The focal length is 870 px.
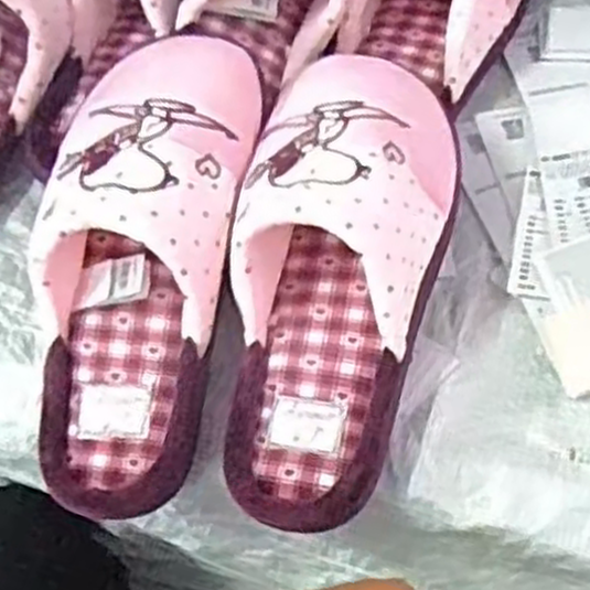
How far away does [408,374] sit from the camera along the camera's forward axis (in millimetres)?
428

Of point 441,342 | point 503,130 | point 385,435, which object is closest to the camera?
point 385,435

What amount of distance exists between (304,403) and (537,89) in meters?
0.25

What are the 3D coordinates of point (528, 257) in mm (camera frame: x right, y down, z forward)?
(122, -20, 453)

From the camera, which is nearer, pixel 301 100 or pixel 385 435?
pixel 385 435

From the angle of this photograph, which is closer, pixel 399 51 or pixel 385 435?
pixel 385 435

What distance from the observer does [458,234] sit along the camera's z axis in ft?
1.56

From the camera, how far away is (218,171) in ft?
1.38

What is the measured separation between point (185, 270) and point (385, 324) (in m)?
0.09

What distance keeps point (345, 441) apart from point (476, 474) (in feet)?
0.21

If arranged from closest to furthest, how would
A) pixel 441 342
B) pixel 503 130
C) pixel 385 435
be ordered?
pixel 385 435 < pixel 441 342 < pixel 503 130

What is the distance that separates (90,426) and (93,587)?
0.774 ft

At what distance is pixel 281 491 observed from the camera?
38.7 centimetres

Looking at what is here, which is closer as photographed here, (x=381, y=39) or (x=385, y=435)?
(x=385, y=435)

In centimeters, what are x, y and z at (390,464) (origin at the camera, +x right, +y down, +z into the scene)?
(4.5, 8.0, 40.6)

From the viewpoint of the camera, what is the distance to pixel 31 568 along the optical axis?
1.918 ft

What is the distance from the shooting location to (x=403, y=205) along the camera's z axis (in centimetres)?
39.8

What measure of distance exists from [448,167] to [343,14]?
0.432 ft

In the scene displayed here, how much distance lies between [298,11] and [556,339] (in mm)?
262

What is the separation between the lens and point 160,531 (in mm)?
512

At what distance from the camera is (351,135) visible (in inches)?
16.42

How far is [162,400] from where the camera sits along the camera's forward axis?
16.41 inches

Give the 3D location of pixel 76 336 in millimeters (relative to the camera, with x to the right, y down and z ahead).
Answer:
(-107, 21, 435)
